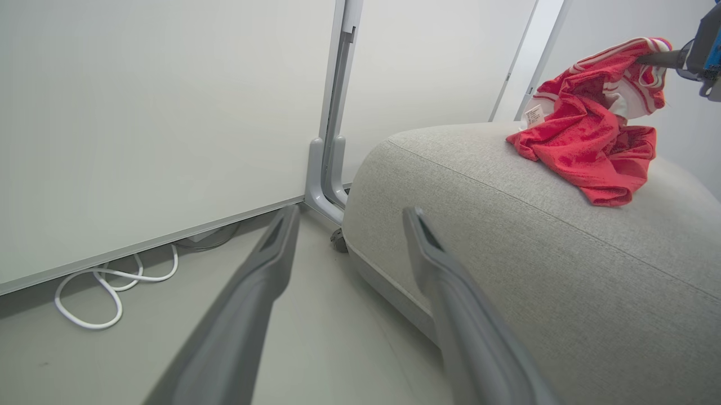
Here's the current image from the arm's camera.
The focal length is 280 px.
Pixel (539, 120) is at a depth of 40.1 centimeters.
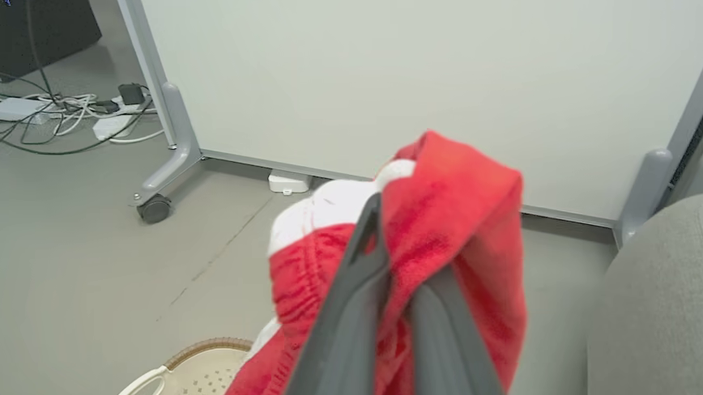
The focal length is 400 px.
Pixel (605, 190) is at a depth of 65.5 centimeters.
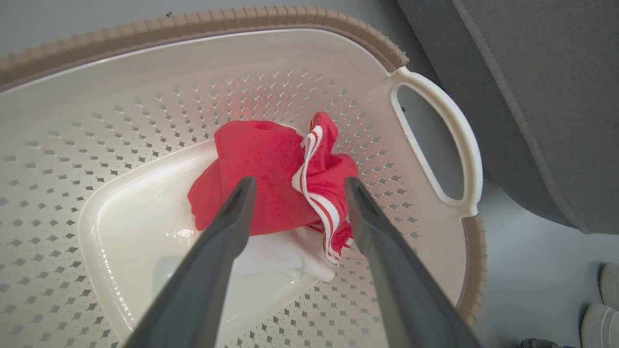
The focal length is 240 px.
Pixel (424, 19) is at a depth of 31.3 centimeters.
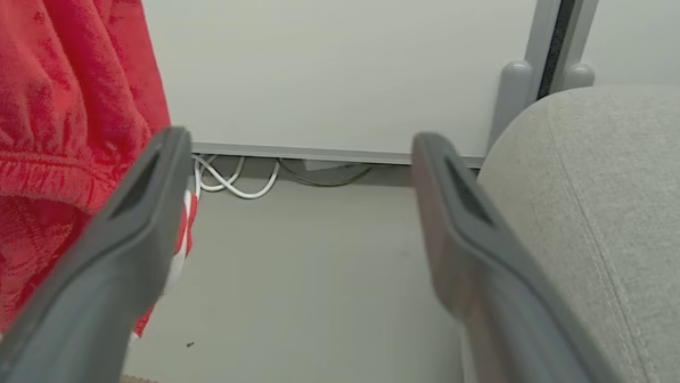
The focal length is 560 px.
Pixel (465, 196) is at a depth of 9.1 centimeters.
